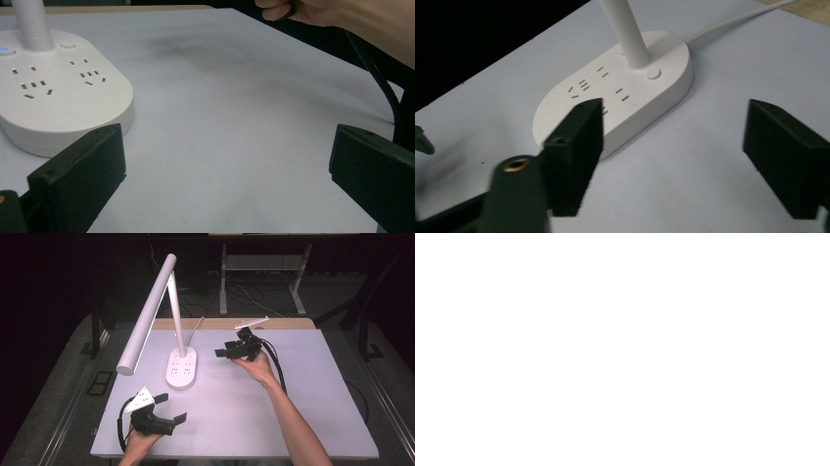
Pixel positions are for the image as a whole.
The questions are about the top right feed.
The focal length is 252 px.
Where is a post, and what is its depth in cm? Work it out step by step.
Pixel: (621, 15)
Edges: (606, 14), (628, 4)
Span in the image = √((628 − 606)² + (14 − 4)²) = 24 px
Physical span ≈ 2.0 cm
Distance = focal length × physical span / span in the image = 252 × 2.0 / 24 = 21.0 cm
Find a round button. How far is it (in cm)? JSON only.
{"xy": [653, 74], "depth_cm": 24.3}
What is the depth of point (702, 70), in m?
0.272
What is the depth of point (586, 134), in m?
0.082
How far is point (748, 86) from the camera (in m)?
0.241
